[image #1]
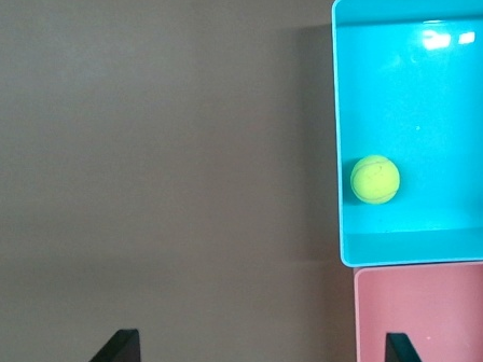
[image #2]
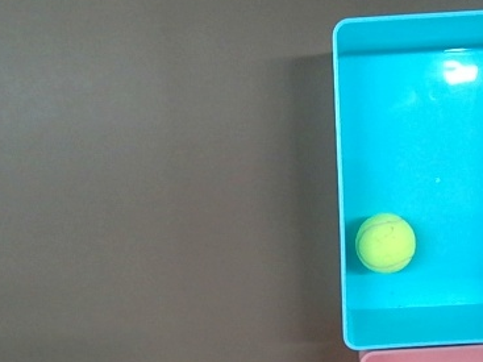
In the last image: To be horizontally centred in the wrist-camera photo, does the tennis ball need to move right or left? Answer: left
